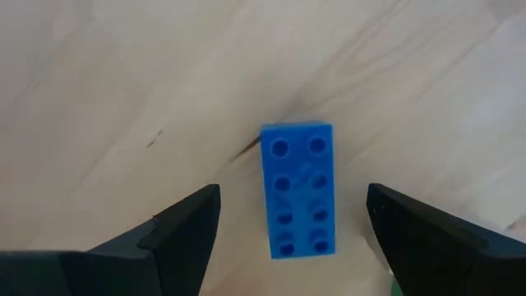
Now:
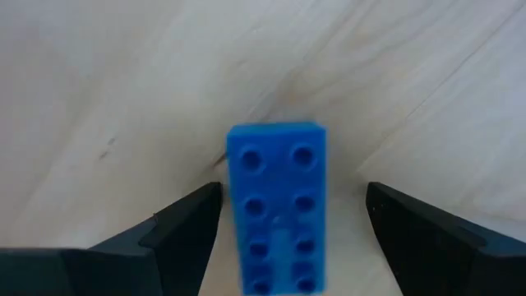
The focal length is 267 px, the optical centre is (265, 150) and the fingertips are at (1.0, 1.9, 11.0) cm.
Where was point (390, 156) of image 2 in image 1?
[379, 153]
